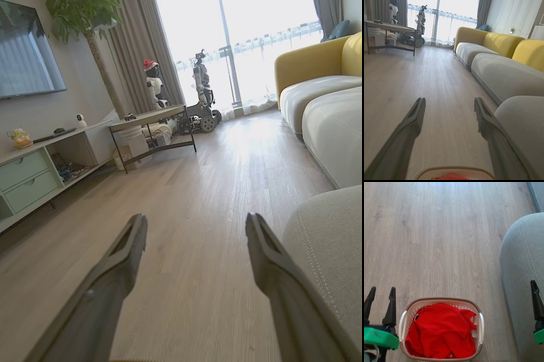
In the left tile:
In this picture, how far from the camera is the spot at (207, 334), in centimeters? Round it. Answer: 66 cm
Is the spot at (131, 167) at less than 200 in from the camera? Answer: yes
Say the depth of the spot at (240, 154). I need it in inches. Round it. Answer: 79 in
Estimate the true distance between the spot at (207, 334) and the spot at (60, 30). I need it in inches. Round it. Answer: 120 in
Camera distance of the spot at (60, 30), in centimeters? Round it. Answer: 261 cm
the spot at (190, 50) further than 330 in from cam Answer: no
